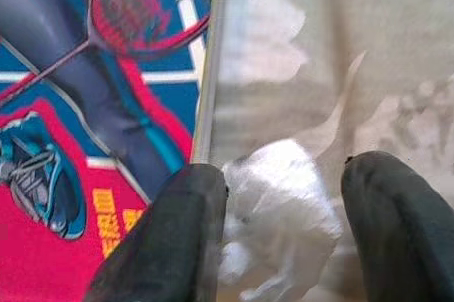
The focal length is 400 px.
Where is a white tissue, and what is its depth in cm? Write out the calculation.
Position in the image: (283, 225)
Edge pixels: (240, 159), (300, 297)
Size in pixels = sqrt((300 - 240)^2 + (297 - 159)^2) = 150 px
Physical size: about 4.2 cm
Depth = focal length * physical size / size in pixels = 400 * 4.2 / 150 = 11.2 cm
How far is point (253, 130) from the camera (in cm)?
11.8
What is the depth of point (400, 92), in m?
0.116
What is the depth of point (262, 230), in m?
0.109
